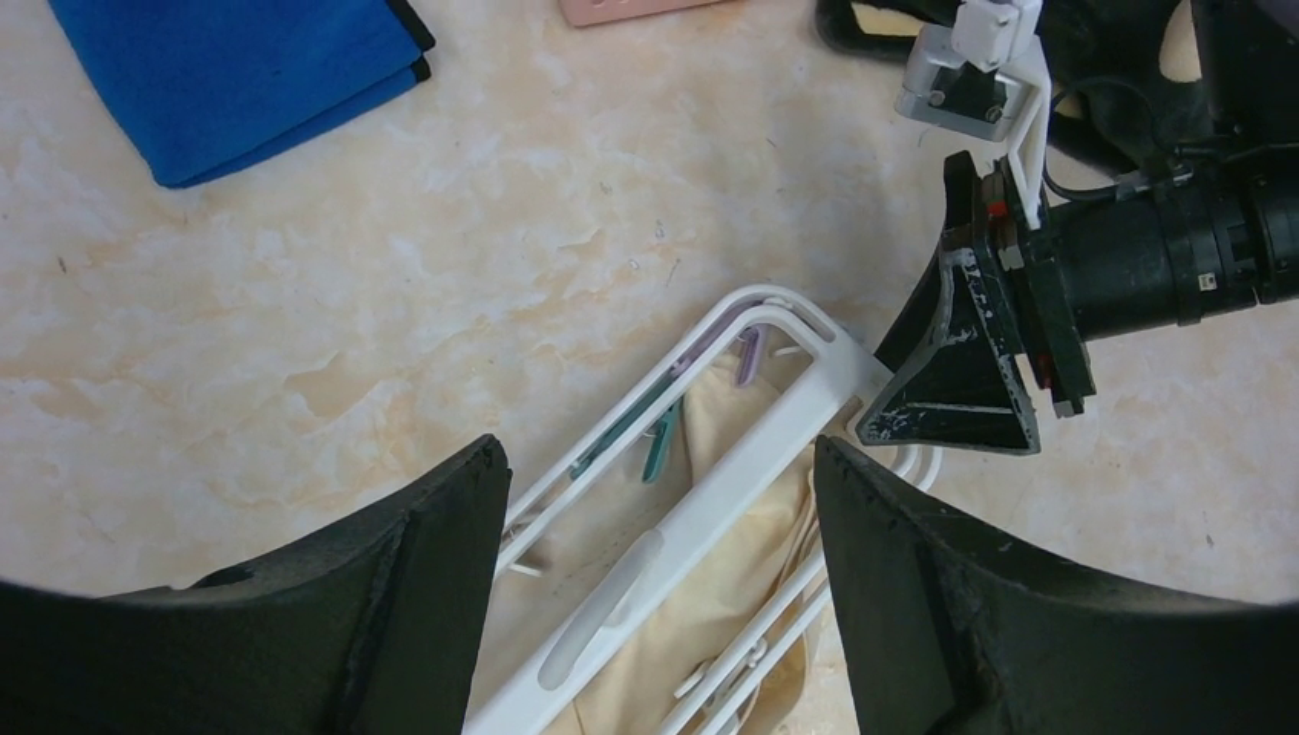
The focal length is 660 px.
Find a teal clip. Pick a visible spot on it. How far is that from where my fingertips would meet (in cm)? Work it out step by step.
Where the fingertips would meet: at (660, 453), depth: about 14.9 cm
Teal clip: at (665, 427), depth: about 33.7 cm
Ahead = object depth - fingertip depth = 33.7 - 14.9 = 18.8 cm
Right of the fingertips: about 0.3 cm
Down from the fingertips: about 1.1 cm
Total distance = sqrt(ahead^2 + right^2 + down^2) = sqrt(18.8^2 + 0.3^2 + 1.1^2) = 18.8 cm
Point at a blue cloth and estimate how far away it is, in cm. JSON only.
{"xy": [227, 77], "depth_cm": 32.3}
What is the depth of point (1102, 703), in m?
0.06
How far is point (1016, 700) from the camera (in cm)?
6.3
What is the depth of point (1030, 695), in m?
0.06
